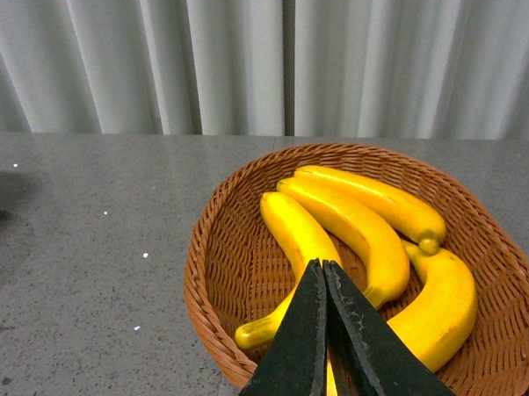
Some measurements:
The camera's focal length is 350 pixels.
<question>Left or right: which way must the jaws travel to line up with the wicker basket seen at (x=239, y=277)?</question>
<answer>left</answer>
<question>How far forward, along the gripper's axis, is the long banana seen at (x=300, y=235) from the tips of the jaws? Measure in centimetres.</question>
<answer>18.2 cm</answer>
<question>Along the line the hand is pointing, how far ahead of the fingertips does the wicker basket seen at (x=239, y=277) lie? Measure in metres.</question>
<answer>0.160 m</answer>
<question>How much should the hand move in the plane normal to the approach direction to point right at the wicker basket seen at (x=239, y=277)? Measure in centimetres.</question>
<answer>left by 4.7 cm; down by 15.9 cm</answer>
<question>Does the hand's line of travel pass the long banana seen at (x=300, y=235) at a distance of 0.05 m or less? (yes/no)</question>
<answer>no</answer>
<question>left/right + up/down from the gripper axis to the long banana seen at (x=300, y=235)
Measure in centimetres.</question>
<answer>right by 0.8 cm; down by 12.8 cm</answer>
